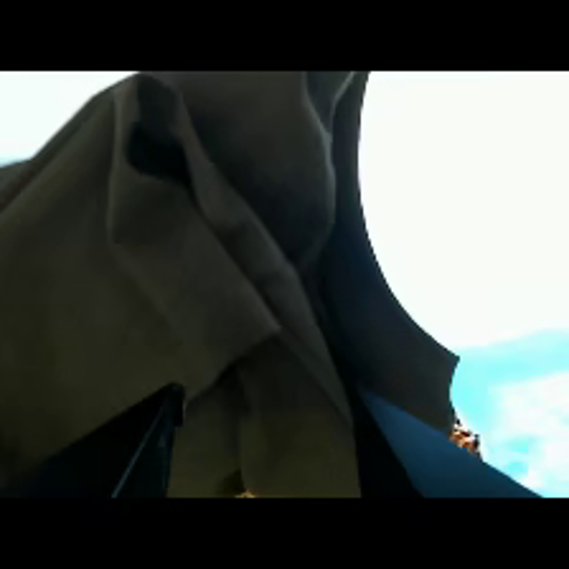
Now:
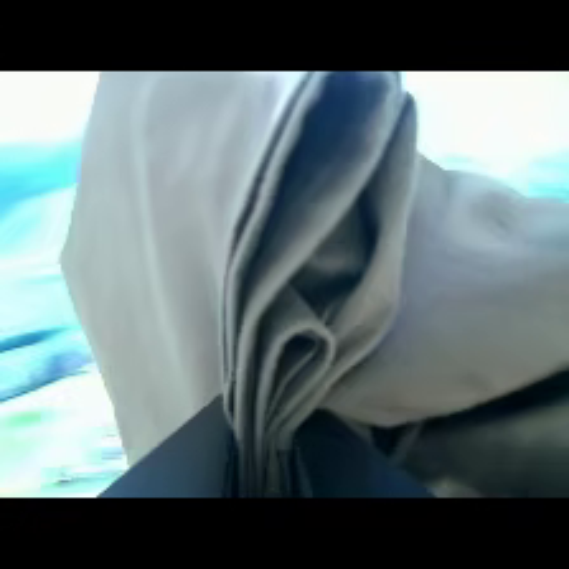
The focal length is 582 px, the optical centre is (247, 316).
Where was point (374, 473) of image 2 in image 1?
on the gripper
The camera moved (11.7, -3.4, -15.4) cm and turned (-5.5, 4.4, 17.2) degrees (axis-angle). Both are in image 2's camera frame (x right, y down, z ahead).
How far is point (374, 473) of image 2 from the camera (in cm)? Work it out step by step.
Match in image 1: it moves with the camera, so can't triangulate
Estimated depth ≈ 12.9 cm
